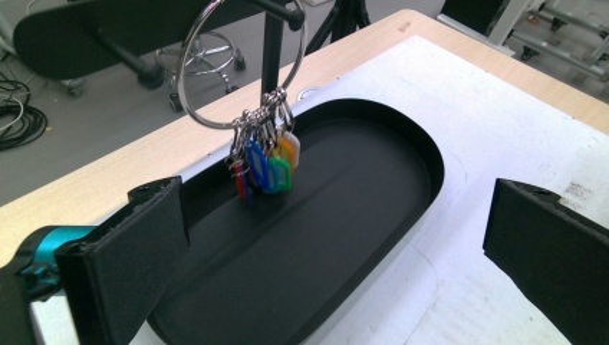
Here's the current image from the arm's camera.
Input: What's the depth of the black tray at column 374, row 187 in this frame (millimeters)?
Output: 311
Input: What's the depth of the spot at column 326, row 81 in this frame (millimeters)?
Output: 437
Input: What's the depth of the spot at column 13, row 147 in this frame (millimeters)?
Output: 1062
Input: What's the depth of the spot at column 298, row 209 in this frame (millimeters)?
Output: 288
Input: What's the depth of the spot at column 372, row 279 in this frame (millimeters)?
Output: 255
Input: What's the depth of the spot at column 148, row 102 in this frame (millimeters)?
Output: 1252
